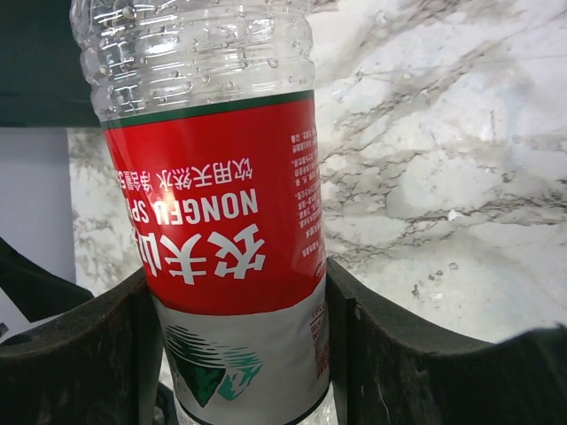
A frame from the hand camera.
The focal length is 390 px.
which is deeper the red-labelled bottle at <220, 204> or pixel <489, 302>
Pixel <489, 302>
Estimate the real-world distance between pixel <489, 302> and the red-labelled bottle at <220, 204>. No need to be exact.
~10 inches
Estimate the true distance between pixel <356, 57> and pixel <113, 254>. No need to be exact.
~21 inches
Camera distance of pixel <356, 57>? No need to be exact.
~13 inches
